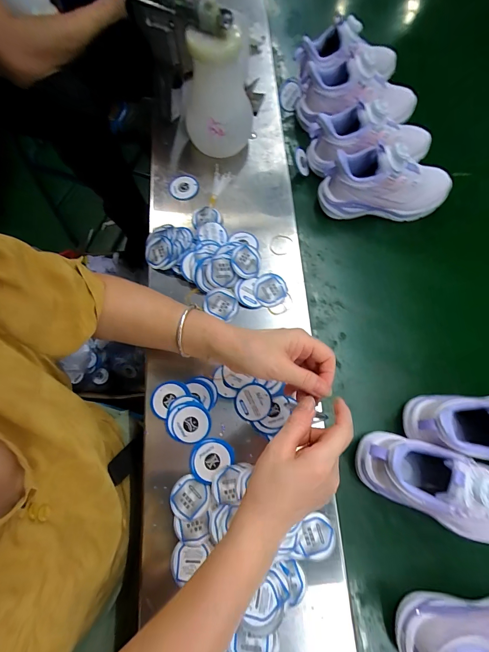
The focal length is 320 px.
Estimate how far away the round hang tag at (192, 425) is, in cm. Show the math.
Edges: (168, 429), (210, 428)
Physical size: about 5.4 cm
Size in the image = sqrt((210 - 168)^2 + (429 - 428)^2) = 42 px
Distance = focal length * physical size / size in the image = 320 * 5.4 / 42 = 41.1 cm
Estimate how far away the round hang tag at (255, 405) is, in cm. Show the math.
Edges: (251, 384), (251, 423)
Physical size: about 5.2 cm
Size in the image = 423 - 384 = 39 px
Distance = focal length * physical size / size in the image = 320 * 5.2 / 39 = 42.7 cm
